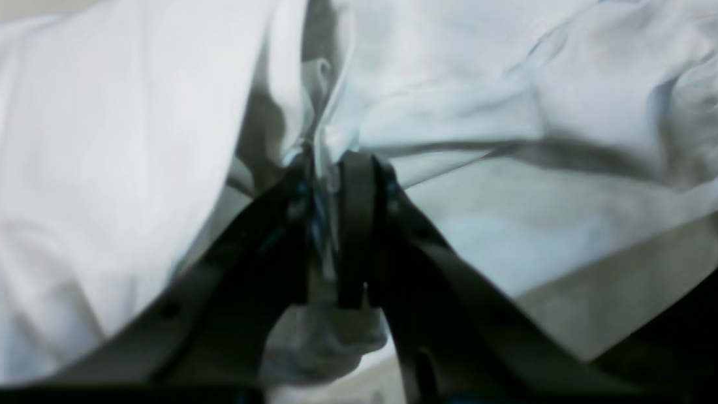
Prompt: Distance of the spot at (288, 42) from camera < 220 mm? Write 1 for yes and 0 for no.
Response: 1

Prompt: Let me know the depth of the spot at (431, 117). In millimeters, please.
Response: 157 mm.

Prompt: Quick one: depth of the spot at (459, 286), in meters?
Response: 0.068 m.

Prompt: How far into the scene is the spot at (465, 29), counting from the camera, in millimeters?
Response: 170 mm.

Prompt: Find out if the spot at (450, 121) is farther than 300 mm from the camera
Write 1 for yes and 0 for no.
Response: 0

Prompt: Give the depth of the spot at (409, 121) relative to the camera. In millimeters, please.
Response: 153 mm.

